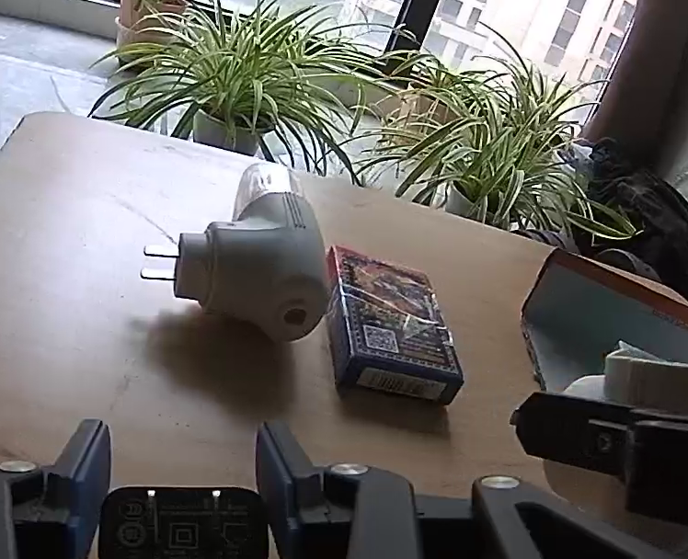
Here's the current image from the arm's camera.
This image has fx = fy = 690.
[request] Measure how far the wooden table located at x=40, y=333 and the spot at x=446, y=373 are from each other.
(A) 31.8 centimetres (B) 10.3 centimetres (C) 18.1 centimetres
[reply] (C)
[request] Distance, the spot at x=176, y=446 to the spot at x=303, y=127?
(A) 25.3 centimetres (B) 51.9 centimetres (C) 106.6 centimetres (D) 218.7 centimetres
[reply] (C)
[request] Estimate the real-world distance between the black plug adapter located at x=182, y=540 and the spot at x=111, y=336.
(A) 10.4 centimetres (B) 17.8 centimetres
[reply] (B)
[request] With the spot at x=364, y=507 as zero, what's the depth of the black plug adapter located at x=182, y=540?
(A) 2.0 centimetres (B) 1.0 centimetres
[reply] (A)
